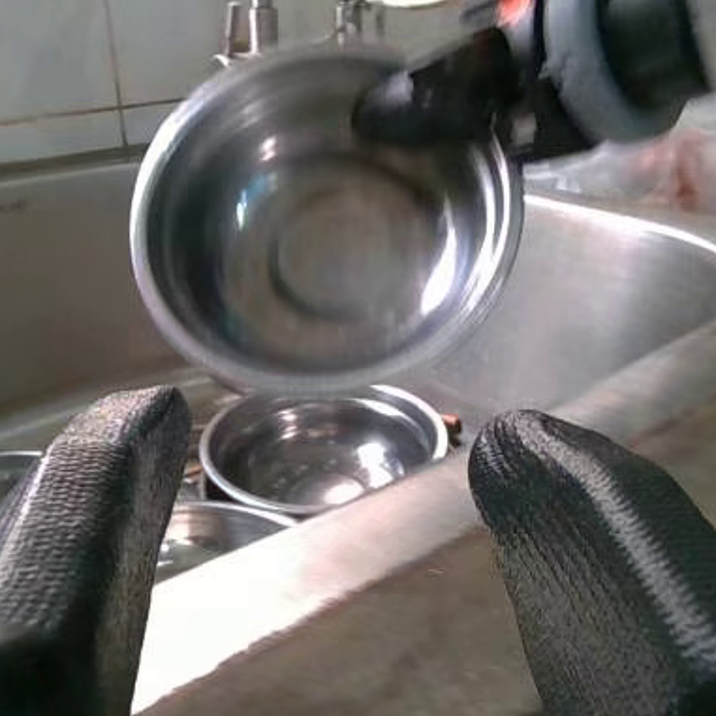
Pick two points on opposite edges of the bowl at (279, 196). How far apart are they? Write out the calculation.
Real size ≈ 12.8 cm
Endpoints: (177, 110), (454, 345)
Size in pixels = √((454 − 177)² + (345 − 110)²) = 363 px
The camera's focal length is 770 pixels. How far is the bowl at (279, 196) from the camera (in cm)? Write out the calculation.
Distance = focal length × real size / size in pixels = 770 × 12.8 / 363 = 27.2 cm
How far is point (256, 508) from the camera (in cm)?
39.7
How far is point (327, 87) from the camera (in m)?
0.28
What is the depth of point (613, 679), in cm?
6.7
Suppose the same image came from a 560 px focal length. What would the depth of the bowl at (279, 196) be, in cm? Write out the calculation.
Distance = focal length × real size / size in pixels = 560 × 12.8 / 363 = 19.7 cm
